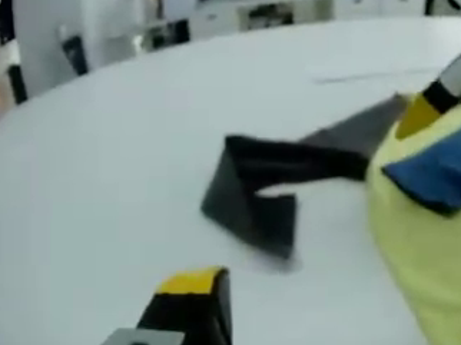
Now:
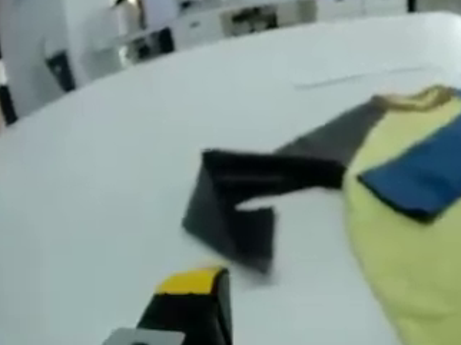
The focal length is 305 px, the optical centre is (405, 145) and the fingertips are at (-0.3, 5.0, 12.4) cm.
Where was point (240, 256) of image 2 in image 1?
[261, 242]
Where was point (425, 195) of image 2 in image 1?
[448, 190]
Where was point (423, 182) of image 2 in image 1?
[445, 177]
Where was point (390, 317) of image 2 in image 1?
[411, 307]
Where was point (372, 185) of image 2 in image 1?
[396, 177]
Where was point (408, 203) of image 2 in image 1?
[431, 197]
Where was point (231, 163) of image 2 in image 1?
[254, 149]
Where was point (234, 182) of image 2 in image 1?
[257, 168]
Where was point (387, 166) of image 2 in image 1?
[410, 161]
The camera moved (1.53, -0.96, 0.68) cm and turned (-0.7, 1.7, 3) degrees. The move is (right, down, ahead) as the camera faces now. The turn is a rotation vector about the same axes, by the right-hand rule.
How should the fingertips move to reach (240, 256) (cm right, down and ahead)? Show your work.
In image 1: (261, 242)
Lens distortion: too large to triangulate
Depth by eye ≈ 22.6 cm
Right of the camera ≈ -14.4 cm
Down from the camera ≈ 9.8 cm
Offset = (right, down, depth) − fingertips = (-14.4, 9.8, 22.6) − (-0.3, 5.0, 12.4) = (-14.1, 4.8, 10.2) cm
Would the fingertips close on that exact spot? no
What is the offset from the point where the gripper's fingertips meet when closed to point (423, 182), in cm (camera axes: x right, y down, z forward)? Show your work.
In image 1: (445, 177)
Lens distortion: too large to triangulate
Depth by eye ≈ 31.1 cm
Right of the camera = (x − centre x) × depth ÷ focal length = (423 − 405) × 31.1 ÷ 305 = 1.8 cm
Down from the camera = (y − centre y) × depth ÷ focal length = (182 − 145) × 31.1 ÷ 305 = 3.8 cm
Offset = (right, down, depth) − fingertips = (1.8, 3.8, 31.1) − (-0.3, 5.0, 12.4) = (2.1, -1.2, 18.7) cm
Would the fingertips close on that exact spot? no
